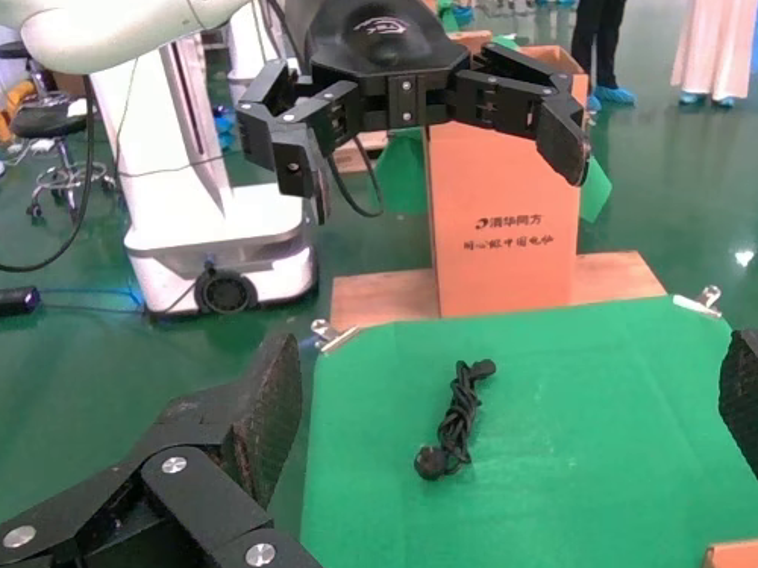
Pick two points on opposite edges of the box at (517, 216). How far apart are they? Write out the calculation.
Real size ~ 41.8 cm
Opposite edges: (431, 220), (578, 214)
Size in the image = sqrt((578 - 431)**2 + (220 - 214)**2) = 147 px
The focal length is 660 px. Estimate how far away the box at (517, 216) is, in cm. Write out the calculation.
Depth = focal length * real size / size in the image = 660 * 41.8 / 147 = 187.7 cm
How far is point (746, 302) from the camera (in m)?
2.37
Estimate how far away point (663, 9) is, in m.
6.00
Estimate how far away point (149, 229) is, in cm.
219.7
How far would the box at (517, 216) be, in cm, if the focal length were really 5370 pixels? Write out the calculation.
Depth = focal length * real size / size in the image = 5370 * 41.8 / 147 = 1527.0 cm
